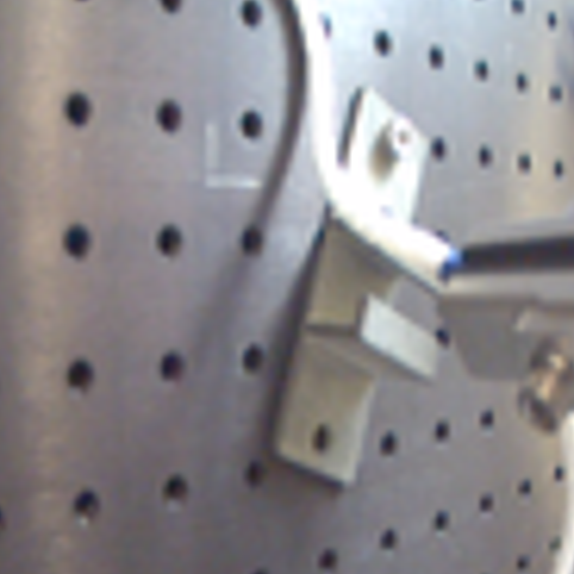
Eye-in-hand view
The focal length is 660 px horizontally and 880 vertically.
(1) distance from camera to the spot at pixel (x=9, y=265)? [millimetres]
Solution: Estimated at 144 mm.
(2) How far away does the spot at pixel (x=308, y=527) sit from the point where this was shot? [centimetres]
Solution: About 19.0 cm from the camera.
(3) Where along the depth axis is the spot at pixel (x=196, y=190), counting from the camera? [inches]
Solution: The depth is 6.7 in.
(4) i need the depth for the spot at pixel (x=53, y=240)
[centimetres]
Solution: I'd say 15.0 cm.
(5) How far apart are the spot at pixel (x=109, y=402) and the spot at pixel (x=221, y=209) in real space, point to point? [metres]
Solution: Somewhere around 0.049 m.
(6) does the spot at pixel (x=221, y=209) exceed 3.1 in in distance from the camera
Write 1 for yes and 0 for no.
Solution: 1
